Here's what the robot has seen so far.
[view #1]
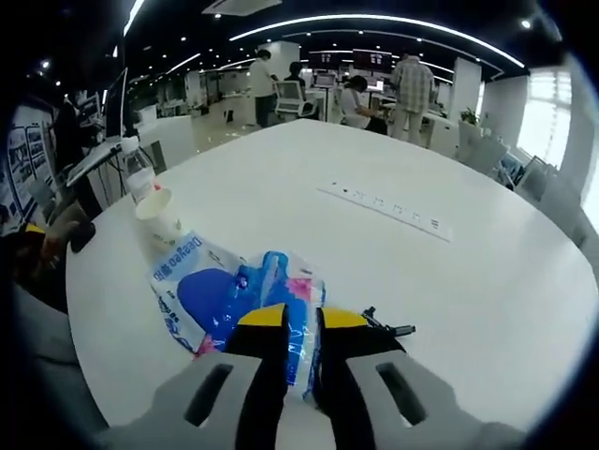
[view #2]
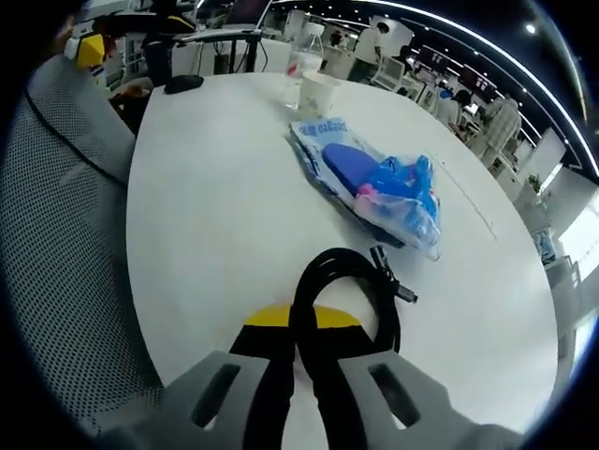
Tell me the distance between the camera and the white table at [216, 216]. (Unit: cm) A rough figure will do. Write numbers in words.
seventeen centimetres
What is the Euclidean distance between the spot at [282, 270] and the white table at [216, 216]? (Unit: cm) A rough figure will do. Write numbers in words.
eight centimetres
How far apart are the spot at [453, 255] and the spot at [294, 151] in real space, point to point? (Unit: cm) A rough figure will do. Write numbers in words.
twenty-six centimetres
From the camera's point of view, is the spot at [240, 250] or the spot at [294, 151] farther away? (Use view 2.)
the spot at [294, 151]
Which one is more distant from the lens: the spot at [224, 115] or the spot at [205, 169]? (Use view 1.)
the spot at [224, 115]
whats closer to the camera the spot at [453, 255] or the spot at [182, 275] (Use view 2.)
the spot at [182, 275]
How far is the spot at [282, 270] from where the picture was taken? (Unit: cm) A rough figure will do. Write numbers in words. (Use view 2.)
fifteen centimetres
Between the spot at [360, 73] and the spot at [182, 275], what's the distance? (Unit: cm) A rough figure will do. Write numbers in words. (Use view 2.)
three hundred ninety centimetres
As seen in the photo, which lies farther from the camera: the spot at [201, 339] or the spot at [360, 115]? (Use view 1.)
the spot at [360, 115]
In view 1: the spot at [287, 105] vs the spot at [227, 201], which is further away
the spot at [287, 105]
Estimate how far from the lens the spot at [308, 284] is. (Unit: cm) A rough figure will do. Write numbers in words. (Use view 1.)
twenty-one centimetres
